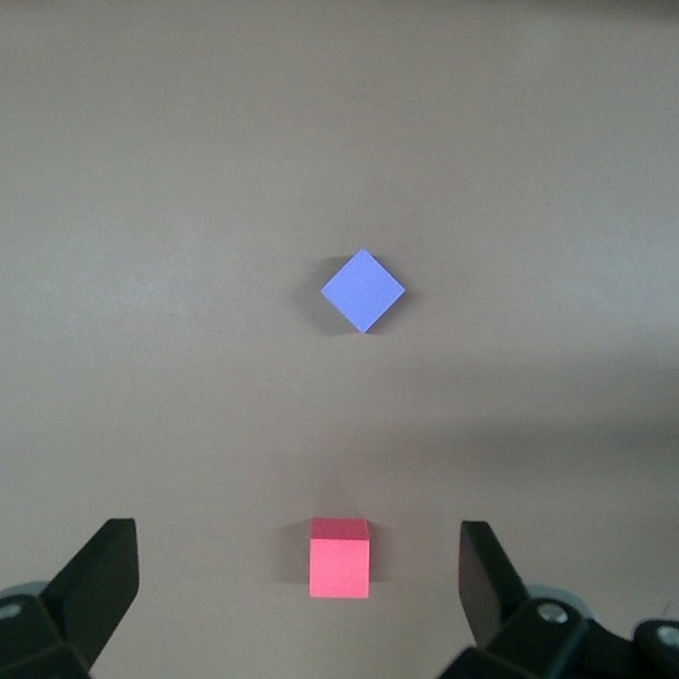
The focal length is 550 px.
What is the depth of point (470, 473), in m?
0.611
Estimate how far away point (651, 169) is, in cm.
59.6
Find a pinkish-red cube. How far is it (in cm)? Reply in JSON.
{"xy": [338, 541], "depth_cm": 55.3}
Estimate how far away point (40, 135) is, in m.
0.588
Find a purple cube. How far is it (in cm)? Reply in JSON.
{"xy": [361, 290], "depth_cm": 54.3}
